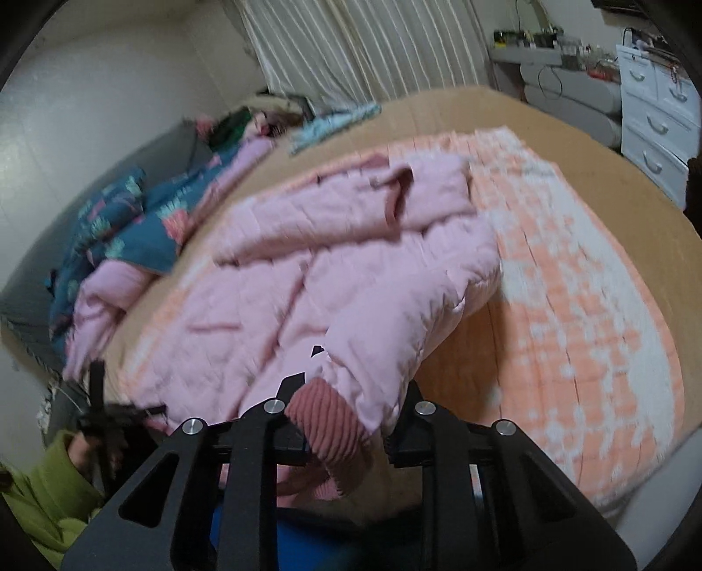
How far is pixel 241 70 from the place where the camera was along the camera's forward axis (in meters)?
2.067

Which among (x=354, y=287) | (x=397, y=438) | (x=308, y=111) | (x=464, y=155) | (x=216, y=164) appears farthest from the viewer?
(x=308, y=111)

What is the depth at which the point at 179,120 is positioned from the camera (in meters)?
1.808

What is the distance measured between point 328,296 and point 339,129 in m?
1.084

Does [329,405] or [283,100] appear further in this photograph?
[283,100]

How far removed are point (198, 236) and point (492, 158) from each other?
98.8 cm

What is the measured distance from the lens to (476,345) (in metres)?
0.247

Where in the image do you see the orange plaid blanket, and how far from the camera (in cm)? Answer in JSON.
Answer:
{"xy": [570, 307], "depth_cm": 21.8}

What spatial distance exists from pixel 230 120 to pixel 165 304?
6.581 feet

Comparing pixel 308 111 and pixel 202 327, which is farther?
pixel 308 111

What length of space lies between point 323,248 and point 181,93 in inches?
112.89

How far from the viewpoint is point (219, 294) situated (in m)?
0.459

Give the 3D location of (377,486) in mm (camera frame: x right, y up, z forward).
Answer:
(25, -173, 188)

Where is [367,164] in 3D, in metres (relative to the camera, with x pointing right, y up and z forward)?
(0.047, 0.304, 0.615)

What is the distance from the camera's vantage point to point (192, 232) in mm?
947

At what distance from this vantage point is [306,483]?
85mm

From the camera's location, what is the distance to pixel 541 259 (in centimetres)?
27.1

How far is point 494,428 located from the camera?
66mm
